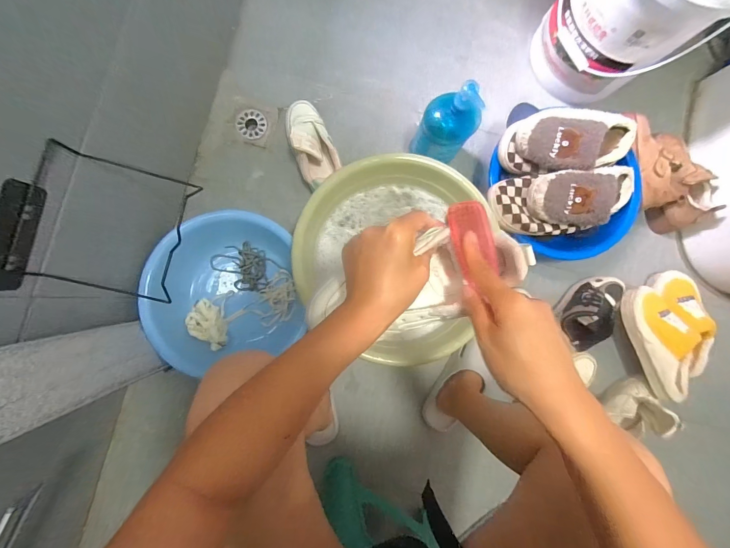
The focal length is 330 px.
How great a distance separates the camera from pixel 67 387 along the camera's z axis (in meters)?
0.438

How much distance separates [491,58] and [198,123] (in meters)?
0.731

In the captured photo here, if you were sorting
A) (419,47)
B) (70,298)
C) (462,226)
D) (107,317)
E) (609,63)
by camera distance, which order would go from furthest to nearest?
(419,47)
(609,63)
(107,317)
(70,298)
(462,226)

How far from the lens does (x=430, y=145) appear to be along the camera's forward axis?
2.277ft

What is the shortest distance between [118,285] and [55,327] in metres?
0.118

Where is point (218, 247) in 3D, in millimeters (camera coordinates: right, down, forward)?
(-328, -60, 730)

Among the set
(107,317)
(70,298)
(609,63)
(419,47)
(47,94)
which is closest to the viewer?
(47,94)

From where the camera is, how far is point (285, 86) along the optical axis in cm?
79.3

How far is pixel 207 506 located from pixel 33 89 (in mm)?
506

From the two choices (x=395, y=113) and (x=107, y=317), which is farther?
(x=395, y=113)

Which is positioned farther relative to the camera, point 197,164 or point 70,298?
point 197,164

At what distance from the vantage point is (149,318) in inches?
25.05

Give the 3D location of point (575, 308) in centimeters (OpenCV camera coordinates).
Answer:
(46.4, 7.5, 72.2)

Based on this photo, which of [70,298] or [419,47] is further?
[419,47]

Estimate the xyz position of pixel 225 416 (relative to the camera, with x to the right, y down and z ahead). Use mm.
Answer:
(-116, 118, 272)

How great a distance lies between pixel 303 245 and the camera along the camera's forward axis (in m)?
0.620

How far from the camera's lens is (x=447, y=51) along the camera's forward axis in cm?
83.0

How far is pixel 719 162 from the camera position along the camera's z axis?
0.843m

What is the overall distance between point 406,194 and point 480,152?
0.260 metres

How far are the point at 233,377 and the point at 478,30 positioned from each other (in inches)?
38.53

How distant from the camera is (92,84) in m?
0.455

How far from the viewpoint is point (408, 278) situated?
299 millimetres

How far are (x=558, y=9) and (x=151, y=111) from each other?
0.846m
